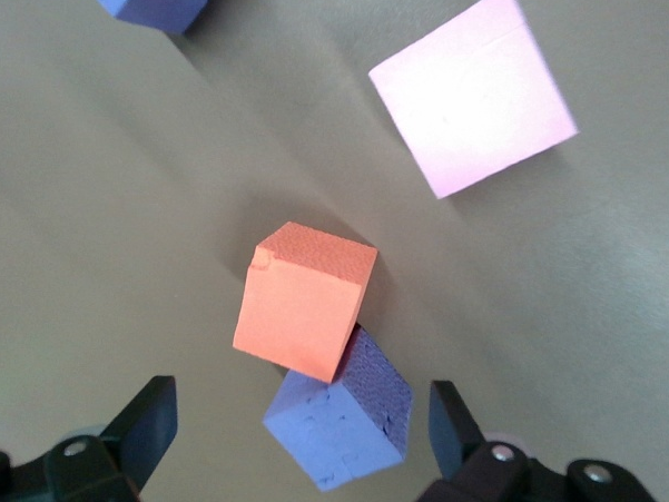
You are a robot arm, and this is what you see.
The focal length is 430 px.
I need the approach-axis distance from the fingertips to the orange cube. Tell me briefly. About 0.06 meters along the axis.
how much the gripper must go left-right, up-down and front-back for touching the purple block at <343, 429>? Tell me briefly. 0.02 meters to the right, 0.05 meters down and 0.07 meters forward to get there.
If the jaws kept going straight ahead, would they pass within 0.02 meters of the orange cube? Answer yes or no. no
